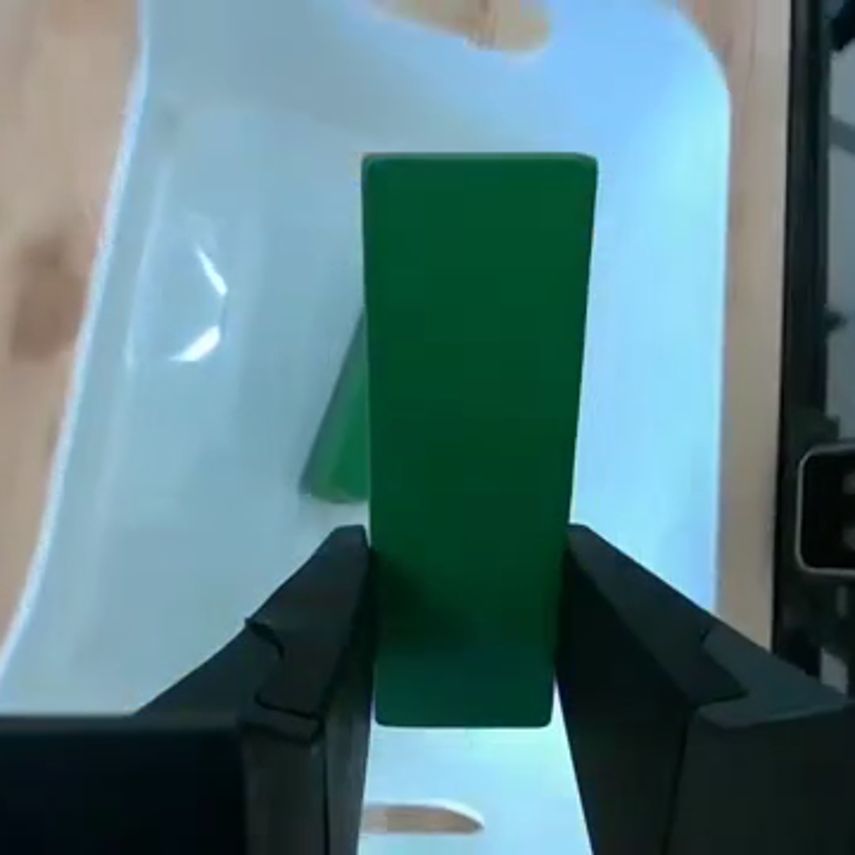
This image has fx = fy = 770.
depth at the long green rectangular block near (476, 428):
89mm
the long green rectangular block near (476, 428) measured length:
70mm
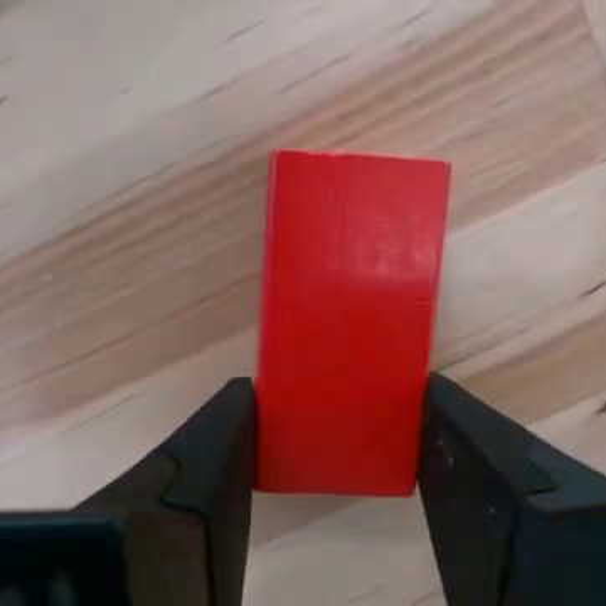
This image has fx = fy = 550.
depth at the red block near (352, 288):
91mm
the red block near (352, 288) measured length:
58mm
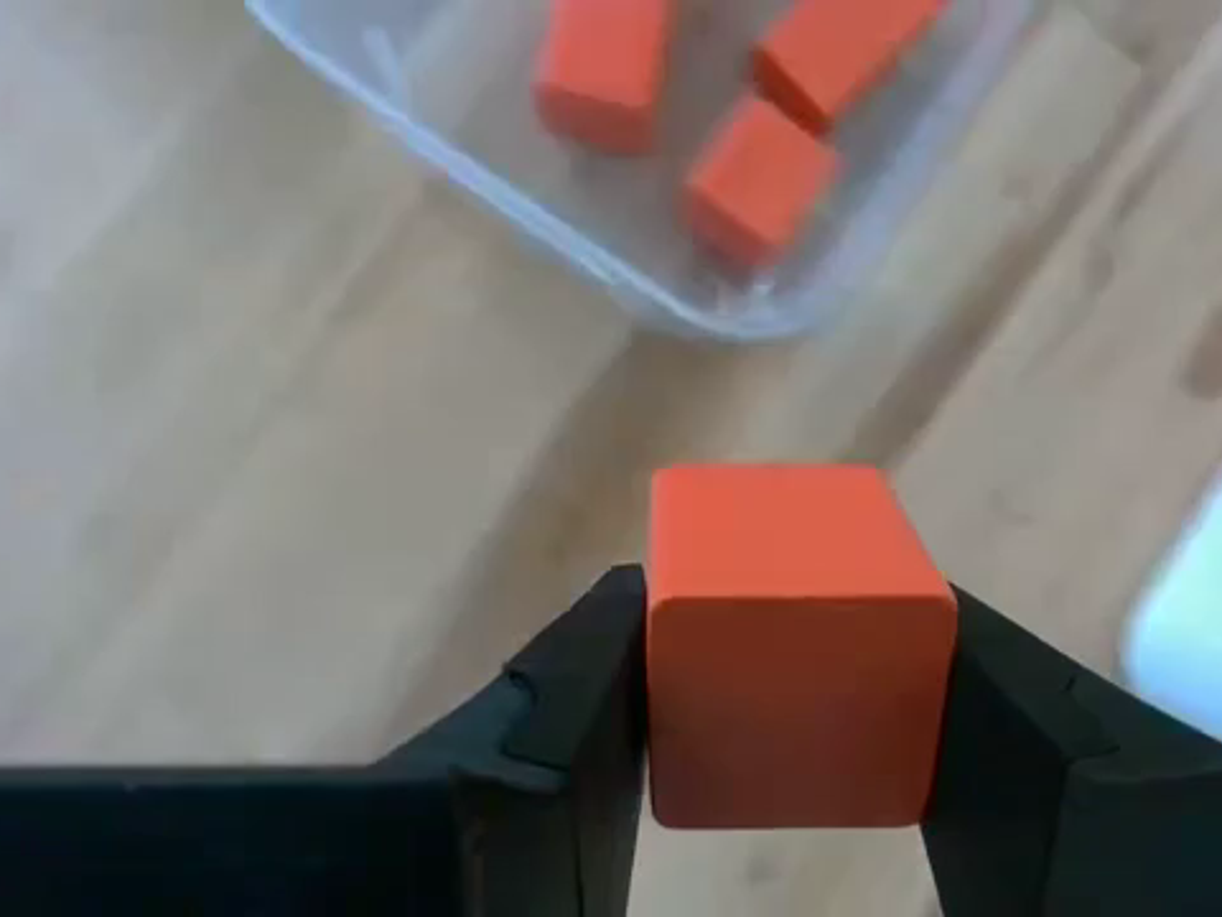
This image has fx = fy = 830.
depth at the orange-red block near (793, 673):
81mm
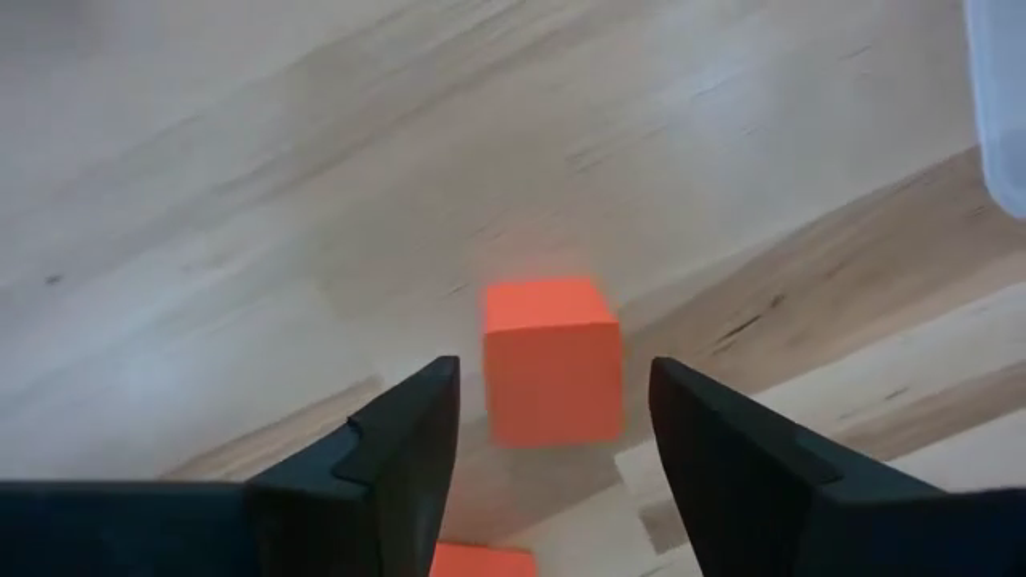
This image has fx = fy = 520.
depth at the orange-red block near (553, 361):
112mm
